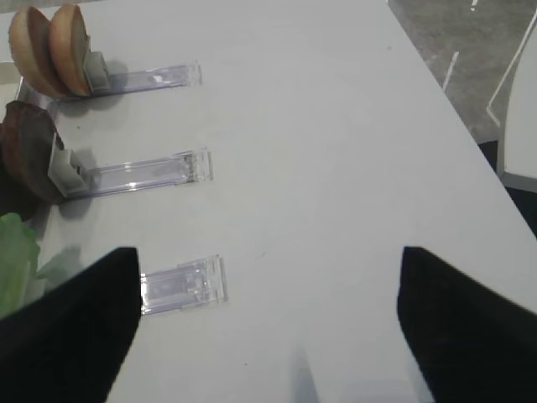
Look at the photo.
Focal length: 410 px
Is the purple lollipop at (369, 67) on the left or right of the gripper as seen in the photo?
I don't see the purple lollipop anywhere in the frame.

